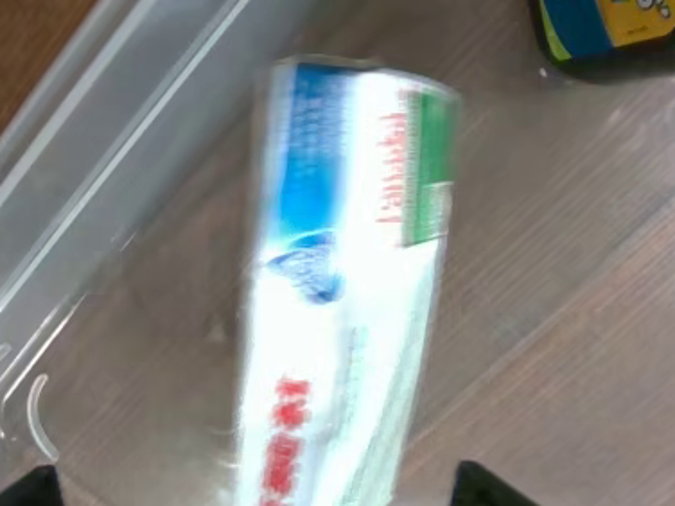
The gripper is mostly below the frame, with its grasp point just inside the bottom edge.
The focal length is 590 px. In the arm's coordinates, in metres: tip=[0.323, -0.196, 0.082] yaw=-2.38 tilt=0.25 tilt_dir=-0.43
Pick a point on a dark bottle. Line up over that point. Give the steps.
Dark bottle: pixel (632, 18)
Going straight down, the gripper lands at: (274, 397)
Offset right in the image ≈ 0.069 m
Offset up in the image ≈ 0.083 m
Image right, in the arm's axes = (cos(yaw), sin(yaw)) = (cos(-2.38), sin(-2.38)) = (-0.724, -0.690)
Image up, in the arm's axes = (-sin(yaw), cos(yaw)) = (0.690, -0.724)
Move = offset right × image right + offset up × image up = 0.069 × (-0.724, -0.690) + 0.083 × (0.690, -0.724) = (0.007, -0.108) m
New position = tip + move = (0.323, -0.196) + (0.007, -0.108) = (0.330, -0.304) m
Distance to move = √(0.007² + (-0.108)²) = 0.108 m
Already lined up (within 0.02 m)? 0.108 ≥ 0.02, so no
